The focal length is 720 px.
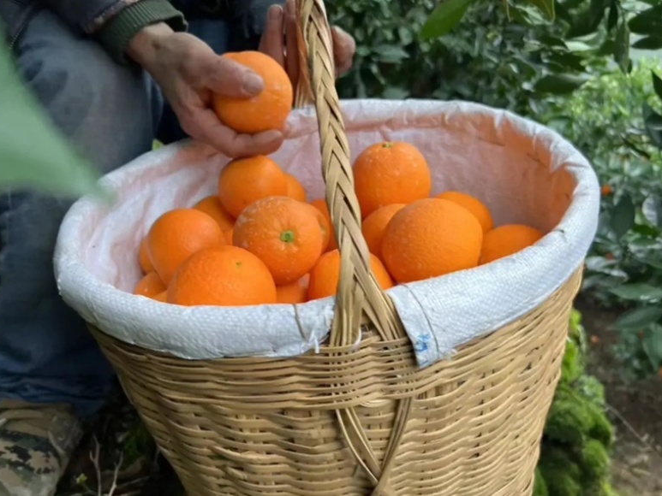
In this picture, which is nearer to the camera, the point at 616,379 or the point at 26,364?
the point at 26,364

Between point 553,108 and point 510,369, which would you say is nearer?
point 510,369

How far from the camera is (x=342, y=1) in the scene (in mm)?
1021

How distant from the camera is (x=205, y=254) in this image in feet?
1.93

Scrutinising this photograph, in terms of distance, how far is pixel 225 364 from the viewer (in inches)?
20.0

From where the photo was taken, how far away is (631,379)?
1.18 meters

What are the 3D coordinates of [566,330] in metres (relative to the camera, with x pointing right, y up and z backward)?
(0.22, -0.08, -0.68)

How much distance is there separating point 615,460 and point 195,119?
2.64ft

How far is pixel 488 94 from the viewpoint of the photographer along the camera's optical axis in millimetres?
1132

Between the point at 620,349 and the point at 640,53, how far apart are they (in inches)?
40.8

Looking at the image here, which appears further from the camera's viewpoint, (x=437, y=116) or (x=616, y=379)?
(x=616, y=379)

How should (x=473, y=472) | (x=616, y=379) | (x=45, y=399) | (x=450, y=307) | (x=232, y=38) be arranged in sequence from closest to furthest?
(x=450, y=307), (x=473, y=472), (x=45, y=399), (x=232, y=38), (x=616, y=379)

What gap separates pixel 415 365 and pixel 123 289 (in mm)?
386

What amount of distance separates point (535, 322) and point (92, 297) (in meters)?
0.34

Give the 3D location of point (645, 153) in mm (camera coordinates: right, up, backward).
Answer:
(442, 133, -1013)

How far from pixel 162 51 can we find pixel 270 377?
0.36m

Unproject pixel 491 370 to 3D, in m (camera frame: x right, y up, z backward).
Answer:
(0.12, -0.10, -0.56)

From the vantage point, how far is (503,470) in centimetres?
67

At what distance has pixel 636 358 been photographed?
1.11 meters

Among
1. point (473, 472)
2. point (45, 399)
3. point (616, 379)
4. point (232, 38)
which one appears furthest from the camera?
point (616, 379)

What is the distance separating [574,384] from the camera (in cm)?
108

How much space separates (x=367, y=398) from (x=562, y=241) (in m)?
0.19

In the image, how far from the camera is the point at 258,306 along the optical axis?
1.63ft
